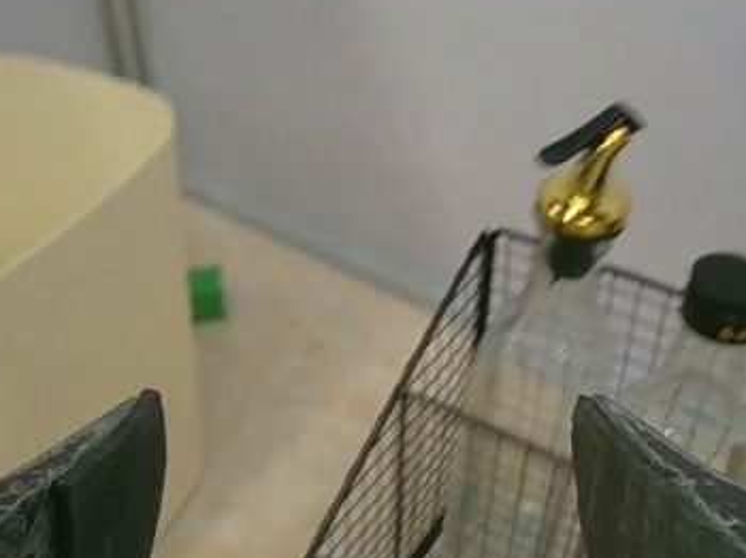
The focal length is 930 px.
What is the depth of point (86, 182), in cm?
54.1
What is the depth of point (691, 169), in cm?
59.6
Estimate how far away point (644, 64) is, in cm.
57.9
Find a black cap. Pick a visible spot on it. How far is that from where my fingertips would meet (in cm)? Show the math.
Where the fingertips would meet: pixel (368, 415), depth ≈ 14.9 cm
Black cap: pixel (727, 297), depth ≈ 32.8 cm
Ahead = object depth - fingertip depth = 32.8 - 14.9 = 17.9 cm
Right of the fingertips ≈ 12.3 cm
Down from the fingertips ≈ -1.7 cm
Straight-line distance = sqrt(ahead^2 + right^2 + down^2) = sqrt(17.9^2 + 12.3^2 + (-1.7)^2) = 21.8 cm
